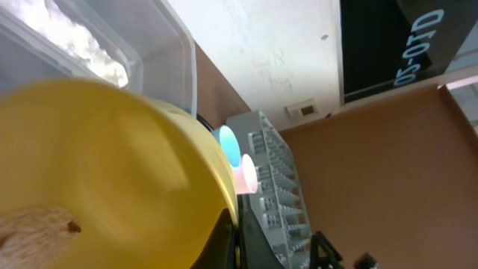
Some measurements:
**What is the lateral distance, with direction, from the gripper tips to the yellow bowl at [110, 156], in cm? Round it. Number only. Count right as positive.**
-7

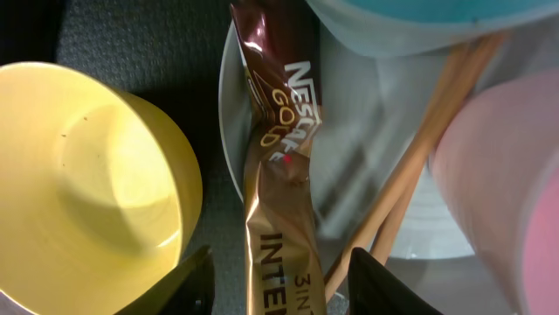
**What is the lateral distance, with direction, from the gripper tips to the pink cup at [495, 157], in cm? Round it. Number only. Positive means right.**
5

